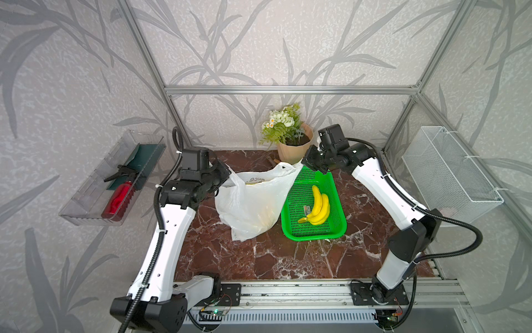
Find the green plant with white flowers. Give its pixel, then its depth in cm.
(284, 125), 92.6 cm
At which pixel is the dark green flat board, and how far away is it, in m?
(143, 156), 0.778 m
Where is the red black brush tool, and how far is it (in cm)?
(117, 203), 59.8 cm
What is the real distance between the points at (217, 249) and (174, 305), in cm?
47.3
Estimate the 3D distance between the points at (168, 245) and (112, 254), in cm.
47.7
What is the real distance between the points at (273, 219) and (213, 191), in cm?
30.9
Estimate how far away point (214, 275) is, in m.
0.66
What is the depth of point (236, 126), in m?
1.15
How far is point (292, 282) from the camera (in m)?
0.78
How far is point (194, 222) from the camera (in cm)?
94.1
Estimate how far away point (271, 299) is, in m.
0.74
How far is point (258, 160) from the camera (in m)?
1.18
